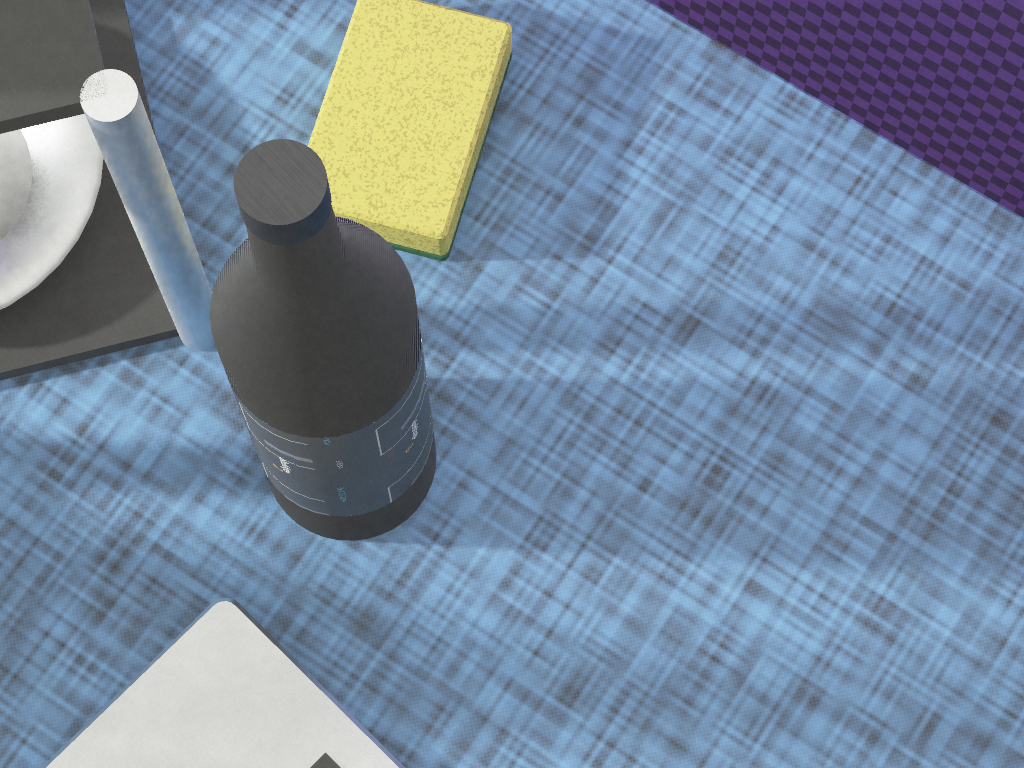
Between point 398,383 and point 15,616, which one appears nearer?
point 398,383

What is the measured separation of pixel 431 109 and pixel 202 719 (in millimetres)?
292

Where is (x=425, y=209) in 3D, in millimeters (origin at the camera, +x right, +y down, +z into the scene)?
(-39, -78, 1017)

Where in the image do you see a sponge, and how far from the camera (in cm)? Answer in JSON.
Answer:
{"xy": [410, 118], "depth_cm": 103.2}

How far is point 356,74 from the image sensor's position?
1.039 meters

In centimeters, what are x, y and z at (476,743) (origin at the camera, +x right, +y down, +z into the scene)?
(-1.5, 15.3, 96.9)

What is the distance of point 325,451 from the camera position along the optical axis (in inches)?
34.34

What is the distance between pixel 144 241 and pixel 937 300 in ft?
1.189

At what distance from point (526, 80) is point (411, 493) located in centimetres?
21.8

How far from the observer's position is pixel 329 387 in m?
0.815

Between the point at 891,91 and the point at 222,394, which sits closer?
the point at 222,394

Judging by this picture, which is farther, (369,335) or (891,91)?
(891,91)

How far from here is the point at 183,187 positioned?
3.456ft

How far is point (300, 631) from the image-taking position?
0.985 m

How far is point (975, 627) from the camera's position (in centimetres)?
98.3

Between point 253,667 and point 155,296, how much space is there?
0.178 meters

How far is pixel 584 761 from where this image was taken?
96.6 cm

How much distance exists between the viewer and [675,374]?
3.353ft
